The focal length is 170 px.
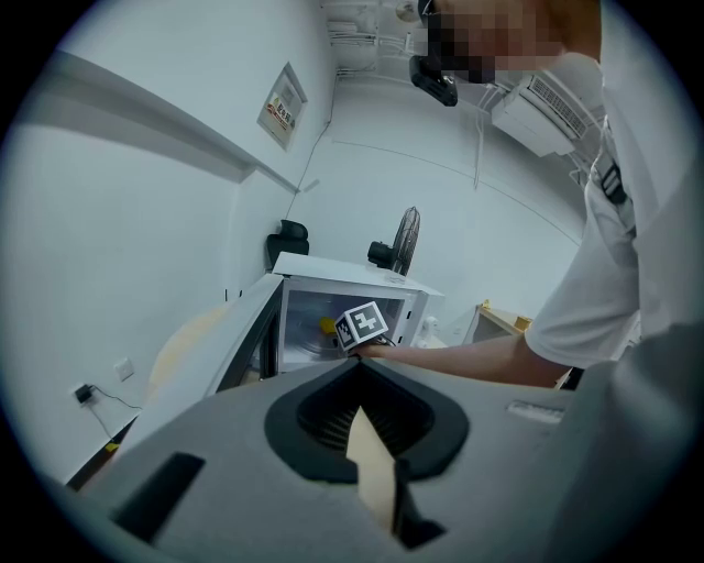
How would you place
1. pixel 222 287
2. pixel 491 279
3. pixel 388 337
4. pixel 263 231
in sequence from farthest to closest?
pixel 491 279, pixel 263 231, pixel 222 287, pixel 388 337

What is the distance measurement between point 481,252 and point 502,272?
416 millimetres

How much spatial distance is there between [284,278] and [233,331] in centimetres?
17.7

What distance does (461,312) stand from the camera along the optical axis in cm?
175.6

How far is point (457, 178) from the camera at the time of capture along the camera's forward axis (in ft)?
4.813

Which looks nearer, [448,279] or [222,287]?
[222,287]

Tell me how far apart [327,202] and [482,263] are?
183.6 centimetres

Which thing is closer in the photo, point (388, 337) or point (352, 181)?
point (388, 337)

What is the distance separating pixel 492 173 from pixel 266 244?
2.494 metres

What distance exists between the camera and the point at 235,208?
0.937 metres

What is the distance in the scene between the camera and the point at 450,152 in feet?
4.626

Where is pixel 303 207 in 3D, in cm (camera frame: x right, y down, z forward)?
(-55.3, -74.2, 160.0)

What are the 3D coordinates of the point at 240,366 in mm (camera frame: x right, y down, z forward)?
(-81, 62, 94)

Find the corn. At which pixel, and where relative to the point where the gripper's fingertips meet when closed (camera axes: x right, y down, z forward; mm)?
(327, 326), offset (-95, 88, 370)

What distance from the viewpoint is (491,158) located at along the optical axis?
136.6cm

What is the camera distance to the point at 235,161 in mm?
785

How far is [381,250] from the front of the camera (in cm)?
118.6

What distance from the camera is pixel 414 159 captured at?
4.814ft
